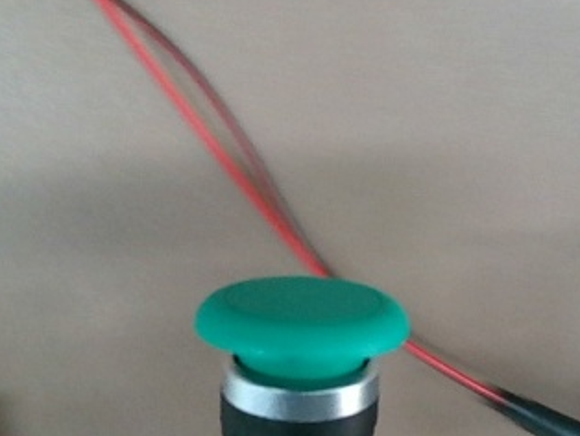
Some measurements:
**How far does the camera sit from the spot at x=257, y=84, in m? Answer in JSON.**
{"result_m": 0.213}

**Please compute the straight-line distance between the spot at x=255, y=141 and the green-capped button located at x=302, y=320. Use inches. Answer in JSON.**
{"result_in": 3.9}

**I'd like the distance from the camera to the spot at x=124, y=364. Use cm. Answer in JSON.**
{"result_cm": 23.7}

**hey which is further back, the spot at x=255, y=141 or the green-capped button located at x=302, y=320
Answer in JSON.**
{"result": "spot at x=255, y=141"}

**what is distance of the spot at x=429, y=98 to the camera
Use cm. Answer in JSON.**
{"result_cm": 20.5}

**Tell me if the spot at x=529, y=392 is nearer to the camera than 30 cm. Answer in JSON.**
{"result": true}

